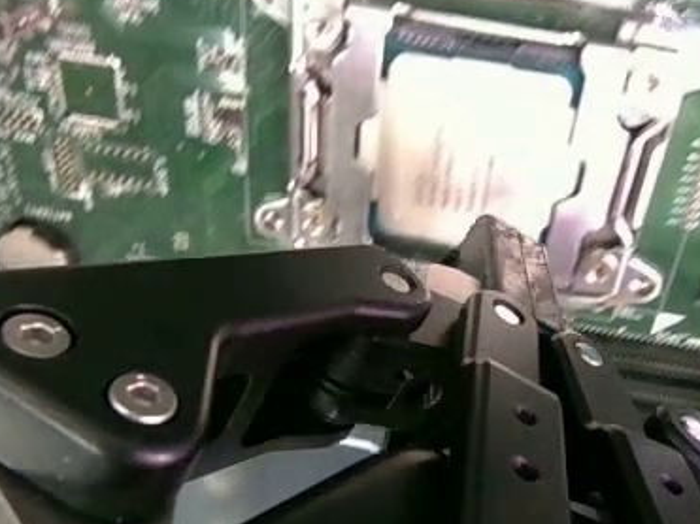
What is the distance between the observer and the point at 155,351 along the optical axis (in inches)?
3.26

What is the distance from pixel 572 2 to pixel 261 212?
0.298 ft

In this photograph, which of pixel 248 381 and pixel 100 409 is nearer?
pixel 100 409

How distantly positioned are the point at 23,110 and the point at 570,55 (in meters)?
0.134

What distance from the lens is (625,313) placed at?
185mm

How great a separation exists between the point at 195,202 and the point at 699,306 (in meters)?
0.131

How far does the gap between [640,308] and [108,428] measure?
148 mm

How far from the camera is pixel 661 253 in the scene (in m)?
0.175

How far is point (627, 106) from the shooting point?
0.155 meters

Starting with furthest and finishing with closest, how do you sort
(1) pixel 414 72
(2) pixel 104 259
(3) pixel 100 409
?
(2) pixel 104 259 > (1) pixel 414 72 > (3) pixel 100 409

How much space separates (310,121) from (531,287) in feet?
0.218

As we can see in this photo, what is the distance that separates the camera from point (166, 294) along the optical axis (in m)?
0.092

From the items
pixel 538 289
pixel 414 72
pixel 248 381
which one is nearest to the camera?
pixel 248 381

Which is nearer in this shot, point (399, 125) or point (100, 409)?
point (100, 409)

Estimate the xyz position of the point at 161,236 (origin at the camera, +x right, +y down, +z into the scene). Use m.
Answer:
(-0.050, -0.006, 0.208)

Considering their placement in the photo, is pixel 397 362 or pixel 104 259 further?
pixel 104 259

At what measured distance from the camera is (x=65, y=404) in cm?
7.2

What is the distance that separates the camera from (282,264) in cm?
10.7

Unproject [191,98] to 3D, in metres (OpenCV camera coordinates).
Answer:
(-0.037, -0.038, 0.186)

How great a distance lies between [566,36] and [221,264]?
0.300ft

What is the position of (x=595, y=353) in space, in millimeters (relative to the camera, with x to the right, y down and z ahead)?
(43, 16, 126)

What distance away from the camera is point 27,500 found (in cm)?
7.4

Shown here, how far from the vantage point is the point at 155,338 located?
8.5 centimetres
